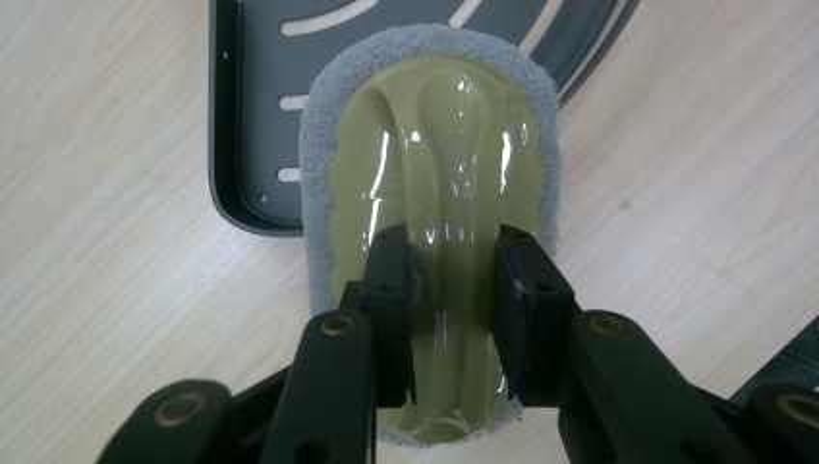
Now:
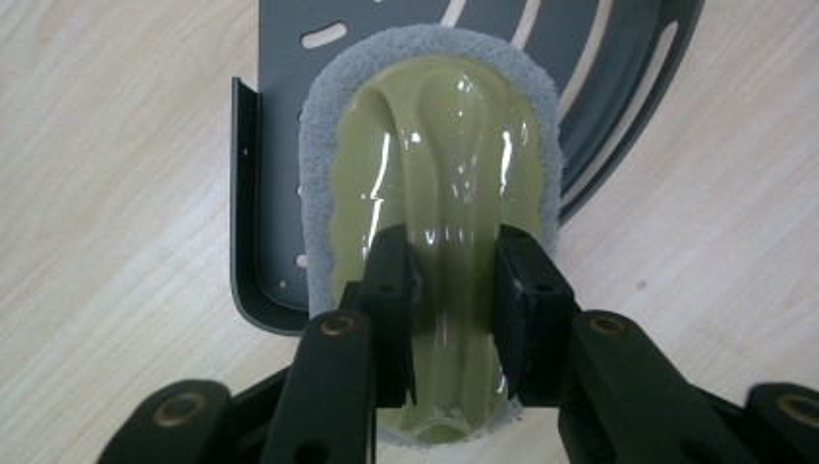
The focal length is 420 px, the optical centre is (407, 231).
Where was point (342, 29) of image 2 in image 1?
out of view
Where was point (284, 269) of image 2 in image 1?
[266, 183]
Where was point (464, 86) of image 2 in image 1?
moved
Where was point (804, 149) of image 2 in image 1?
[785, 69]
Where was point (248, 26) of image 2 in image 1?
out of view
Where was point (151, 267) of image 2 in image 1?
[131, 180]
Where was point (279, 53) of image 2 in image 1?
out of view
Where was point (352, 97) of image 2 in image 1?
moved
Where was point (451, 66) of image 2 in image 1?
moved
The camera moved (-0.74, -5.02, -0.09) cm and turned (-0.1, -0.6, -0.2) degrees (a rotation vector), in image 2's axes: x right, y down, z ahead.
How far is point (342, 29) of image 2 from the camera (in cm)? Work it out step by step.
Same point in image 1: out of view, so can't triangulate
Depth by eye ~ 22.8 cm
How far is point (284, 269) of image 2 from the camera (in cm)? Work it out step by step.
Same point in image 1: (266, 183)
Lens distortion: small
Without the rotation = (266, 183) rotated by (0.1, 0.6, 0.2) degrees = (271, 182)
Shift in y = 182 - 269 = -87 px
Pixels from centre = 182 - 231 = -49 px
Depth = (focal length * move down - pixels from centre * move ahead) / shift = (420 * (-5.02) - (-49) * (-0.09)) / (-87) = (-2108.4 - 4.41) / (-87) = -2112.81 / (-87) = 24.3 cm
